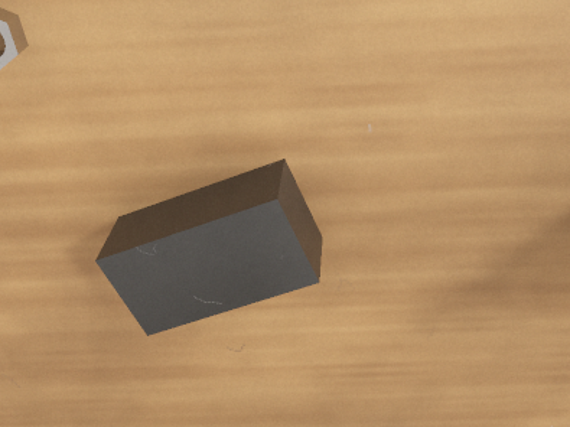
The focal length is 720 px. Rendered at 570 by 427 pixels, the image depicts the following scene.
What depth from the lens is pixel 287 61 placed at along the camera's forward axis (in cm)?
17.9

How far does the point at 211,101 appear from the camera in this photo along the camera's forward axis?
18.6 centimetres

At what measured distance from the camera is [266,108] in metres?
0.186

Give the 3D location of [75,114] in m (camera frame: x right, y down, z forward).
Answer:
(-0.053, -0.025, 0.191)

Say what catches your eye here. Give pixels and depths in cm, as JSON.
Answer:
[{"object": "block", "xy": [214, 248], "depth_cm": 18.3}]

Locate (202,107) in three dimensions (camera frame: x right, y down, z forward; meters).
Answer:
(-0.021, -0.027, 0.187)

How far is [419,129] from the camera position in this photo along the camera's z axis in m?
0.185

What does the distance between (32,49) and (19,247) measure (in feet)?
0.197

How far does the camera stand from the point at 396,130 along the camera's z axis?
18.6 cm

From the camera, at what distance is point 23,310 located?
22.7 centimetres

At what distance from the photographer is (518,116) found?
0.593ft

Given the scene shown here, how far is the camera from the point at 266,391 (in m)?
0.237
